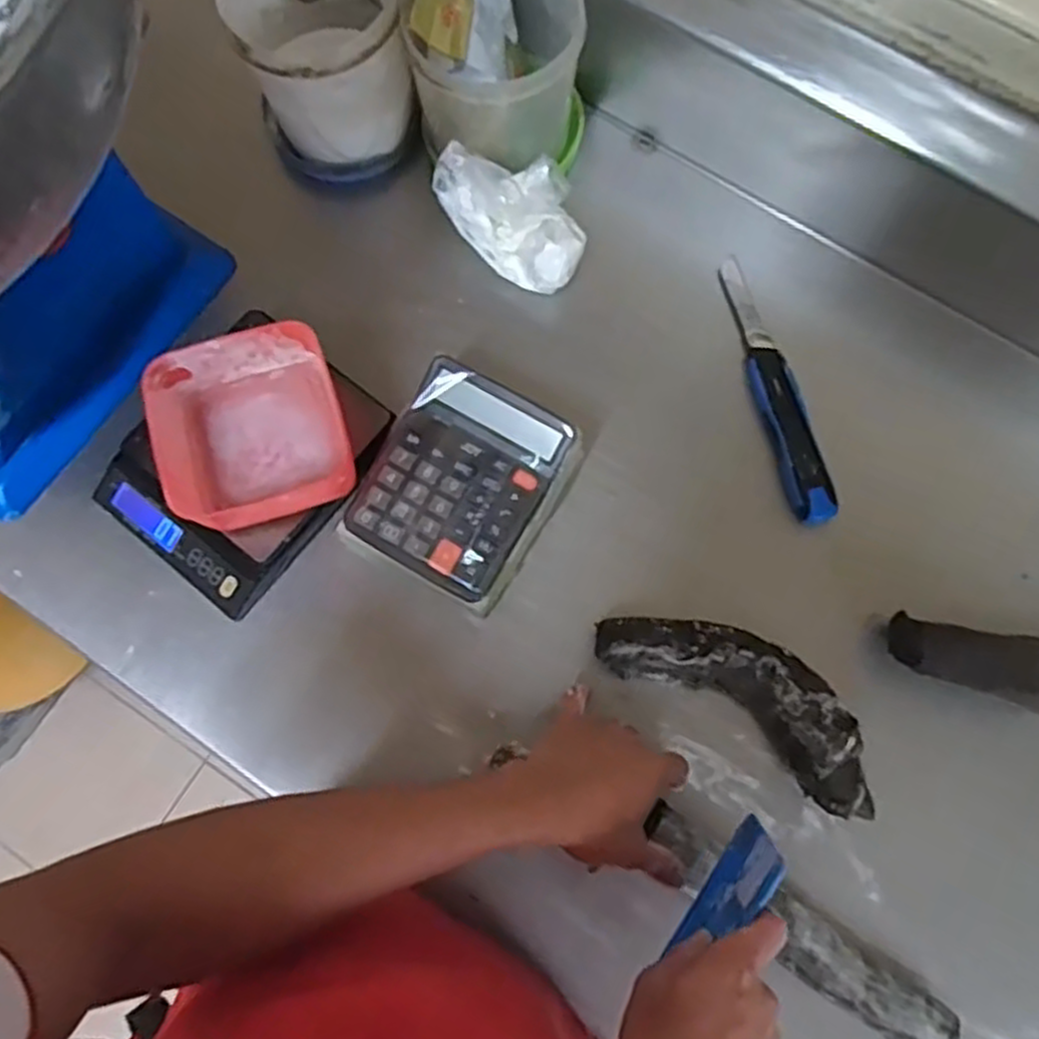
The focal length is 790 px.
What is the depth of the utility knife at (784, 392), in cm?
65.6
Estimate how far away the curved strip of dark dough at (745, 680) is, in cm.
58.0
